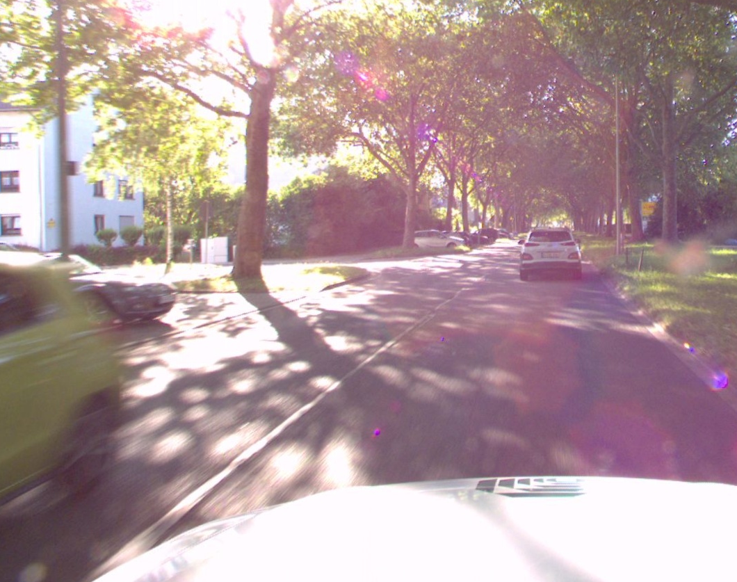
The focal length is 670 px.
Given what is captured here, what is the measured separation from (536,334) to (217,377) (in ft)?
13.6

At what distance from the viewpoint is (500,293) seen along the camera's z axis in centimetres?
1539

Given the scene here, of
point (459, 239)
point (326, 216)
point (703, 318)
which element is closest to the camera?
point (703, 318)

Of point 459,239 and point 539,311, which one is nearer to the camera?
point 539,311

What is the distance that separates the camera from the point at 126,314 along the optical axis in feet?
16.2

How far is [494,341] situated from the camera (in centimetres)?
880

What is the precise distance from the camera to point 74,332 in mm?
4443

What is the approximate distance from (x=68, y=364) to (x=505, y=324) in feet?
23.2

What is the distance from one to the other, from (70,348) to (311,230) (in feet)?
132

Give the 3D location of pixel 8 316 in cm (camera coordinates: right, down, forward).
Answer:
(-184, 10, 418)

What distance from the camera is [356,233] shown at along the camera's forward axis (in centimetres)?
5050

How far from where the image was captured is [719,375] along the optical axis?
6219mm

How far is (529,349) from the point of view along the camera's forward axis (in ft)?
26.7

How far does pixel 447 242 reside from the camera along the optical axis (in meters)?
47.9

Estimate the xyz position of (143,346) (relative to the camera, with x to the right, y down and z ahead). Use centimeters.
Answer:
(-143, 35, 510)

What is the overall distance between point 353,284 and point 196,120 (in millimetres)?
10058

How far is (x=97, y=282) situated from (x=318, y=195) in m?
40.4

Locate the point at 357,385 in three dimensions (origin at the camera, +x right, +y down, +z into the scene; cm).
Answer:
(-3, 89, 684)

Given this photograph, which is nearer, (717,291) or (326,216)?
(717,291)

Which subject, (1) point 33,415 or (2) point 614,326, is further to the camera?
(2) point 614,326

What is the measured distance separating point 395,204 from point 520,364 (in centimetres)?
5278

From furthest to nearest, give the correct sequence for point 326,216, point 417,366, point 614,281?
1. point 326,216
2. point 614,281
3. point 417,366

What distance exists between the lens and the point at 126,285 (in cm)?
514
